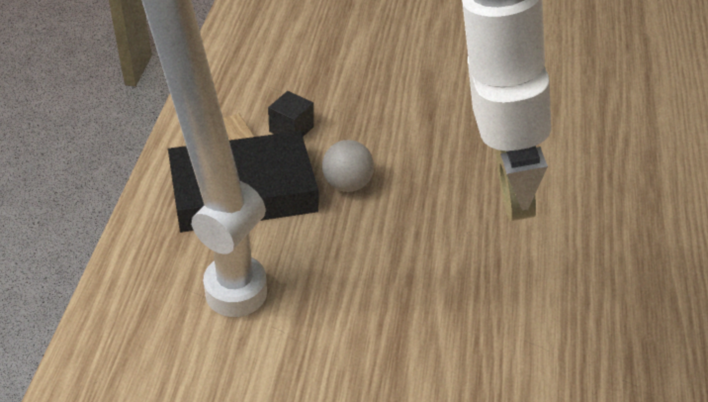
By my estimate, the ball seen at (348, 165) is 115.0cm from the camera.
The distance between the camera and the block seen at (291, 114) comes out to 123.4cm.
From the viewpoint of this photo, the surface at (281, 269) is 110.0cm away.
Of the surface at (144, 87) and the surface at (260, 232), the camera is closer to the surface at (260, 232).
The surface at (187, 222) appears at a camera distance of 112.6cm.
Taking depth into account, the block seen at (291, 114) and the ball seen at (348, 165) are 13.5cm apart.
